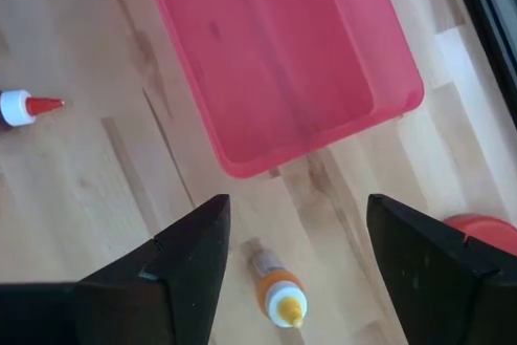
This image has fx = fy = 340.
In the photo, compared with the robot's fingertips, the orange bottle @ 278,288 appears lower.
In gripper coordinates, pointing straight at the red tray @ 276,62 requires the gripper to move up.
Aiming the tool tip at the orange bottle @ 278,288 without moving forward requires 8 millimetres left and 109 millimetres down.
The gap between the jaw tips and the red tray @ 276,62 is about 253 millimetres.
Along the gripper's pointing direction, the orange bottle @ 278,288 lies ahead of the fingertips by 89 millimetres.
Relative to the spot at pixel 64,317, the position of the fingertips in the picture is higher.
